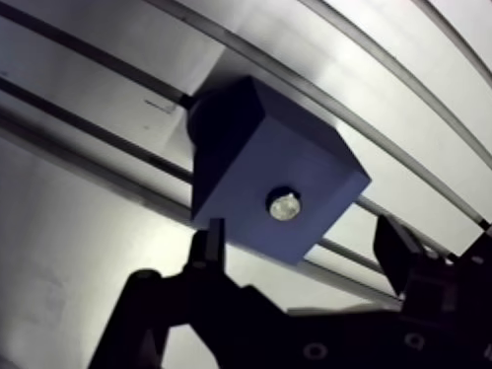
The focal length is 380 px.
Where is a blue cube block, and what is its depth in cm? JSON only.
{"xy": [278, 165], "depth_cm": 19.4}
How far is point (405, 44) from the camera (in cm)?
23.0
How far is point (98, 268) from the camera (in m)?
0.30
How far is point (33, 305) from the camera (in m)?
0.33
